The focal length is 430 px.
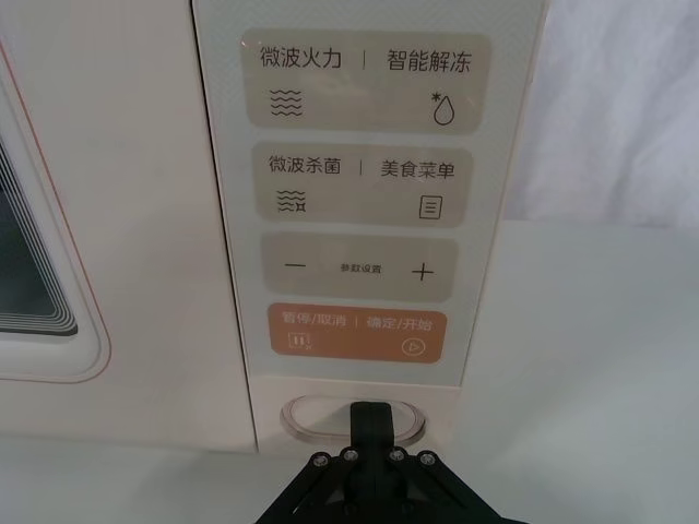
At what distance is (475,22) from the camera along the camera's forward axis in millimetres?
95

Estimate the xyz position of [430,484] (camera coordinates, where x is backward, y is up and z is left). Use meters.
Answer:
(-0.130, -0.067, -0.025)

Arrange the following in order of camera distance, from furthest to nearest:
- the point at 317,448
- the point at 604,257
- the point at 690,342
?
1. the point at 604,257
2. the point at 690,342
3. the point at 317,448

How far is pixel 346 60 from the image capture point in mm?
100

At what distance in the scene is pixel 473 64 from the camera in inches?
3.91

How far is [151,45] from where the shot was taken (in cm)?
10.2

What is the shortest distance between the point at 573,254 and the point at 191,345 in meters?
0.324

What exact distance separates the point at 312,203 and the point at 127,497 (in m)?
0.157

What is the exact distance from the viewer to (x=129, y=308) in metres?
0.148

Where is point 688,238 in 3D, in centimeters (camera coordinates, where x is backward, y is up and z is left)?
(-39.4, 2.4, -31.5)

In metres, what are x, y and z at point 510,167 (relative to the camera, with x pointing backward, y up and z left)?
(-0.112, 0.025, -0.042)

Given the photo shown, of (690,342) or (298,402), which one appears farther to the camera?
(690,342)

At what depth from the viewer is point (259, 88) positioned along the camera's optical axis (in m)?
0.105

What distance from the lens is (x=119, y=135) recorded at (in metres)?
0.115

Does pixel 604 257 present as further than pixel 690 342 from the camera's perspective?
Yes

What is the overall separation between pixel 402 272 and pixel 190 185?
0.066 m

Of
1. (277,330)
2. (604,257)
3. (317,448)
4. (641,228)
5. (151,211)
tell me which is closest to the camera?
(151,211)

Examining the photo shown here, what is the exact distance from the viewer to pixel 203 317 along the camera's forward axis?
0.481 ft

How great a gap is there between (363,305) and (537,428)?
0.461ft

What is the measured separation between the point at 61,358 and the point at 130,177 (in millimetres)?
91

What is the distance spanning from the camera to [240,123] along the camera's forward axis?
0.110 metres

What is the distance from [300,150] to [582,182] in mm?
453

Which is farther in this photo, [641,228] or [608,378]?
[641,228]
